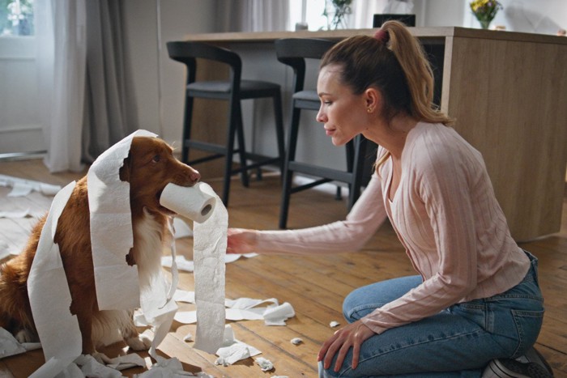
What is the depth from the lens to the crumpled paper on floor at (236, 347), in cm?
169.8
